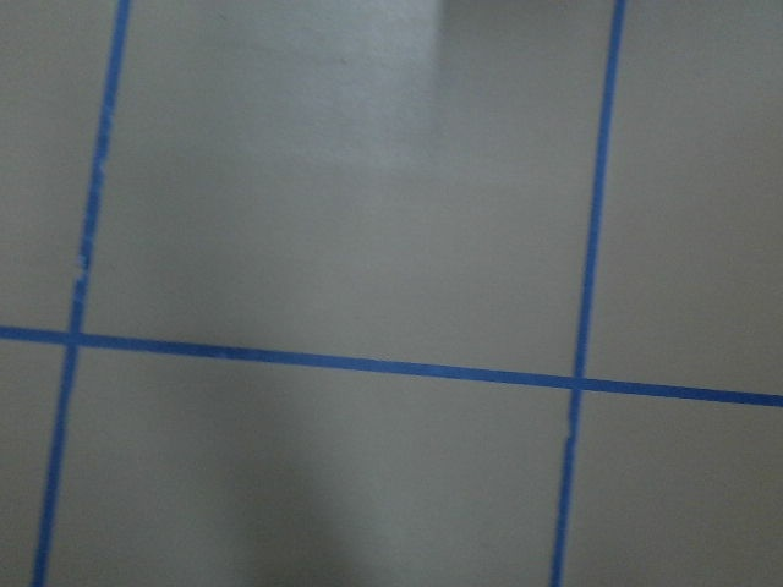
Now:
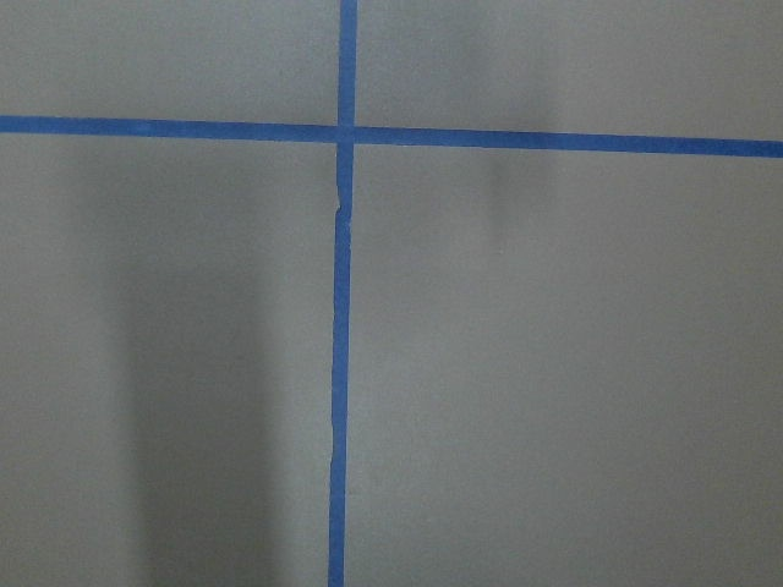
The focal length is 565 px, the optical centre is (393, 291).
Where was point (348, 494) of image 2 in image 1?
out of view
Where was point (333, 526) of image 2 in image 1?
out of view
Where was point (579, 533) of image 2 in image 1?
out of view
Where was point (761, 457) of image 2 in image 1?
out of view
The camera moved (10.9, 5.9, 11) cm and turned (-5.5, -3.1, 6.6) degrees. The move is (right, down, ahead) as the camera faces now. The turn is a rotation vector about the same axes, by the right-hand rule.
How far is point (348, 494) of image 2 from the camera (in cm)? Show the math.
In image 1: out of view, so can't triangulate
Depth by eye ≈ 36.3 cm
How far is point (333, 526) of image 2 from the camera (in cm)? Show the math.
In image 1: out of view, so can't triangulate
Depth by eye ≈ 36.5 cm
